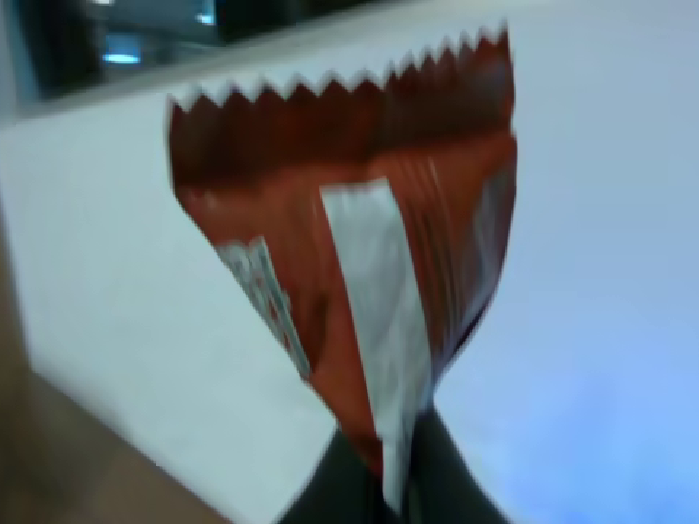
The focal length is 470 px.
Input: Camera-to-spot at pixel (0, 435) range? Give it in cm.
Output: 55.9cm
Input: Depth check: is the spot at pixel (660, 32) in front of the spot at pixel (334, 457) from the camera's point of view?
Output: no
Input: Does the gap between the lens and the spot at pixel (695, 485) exceed 30cm?
Output: no
Input: Which sits further from the lens, the spot at pixel (337, 232) or the spot at pixel (685, 300)?
Output: the spot at pixel (685, 300)
Input: Estimate, in the real 3D scene, the distance from the spot at pixel (660, 32) to the spot at pixel (337, 232). Give it in cm.
Output: 13.1cm
Input: I need to know if the spot at pixel (83, 319) is closer than 100cm to the camera.
Output: yes
Input: how far is it the spot at pixel (334, 457) to the spot at pixel (695, 485)
Give it in cm.
Output: 15.3cm
Input: How far apart, point to point, are the spot at pixel (83, 319) and the spot at pixel (0, 435)? Give it in cm.
Output: 15.9cm
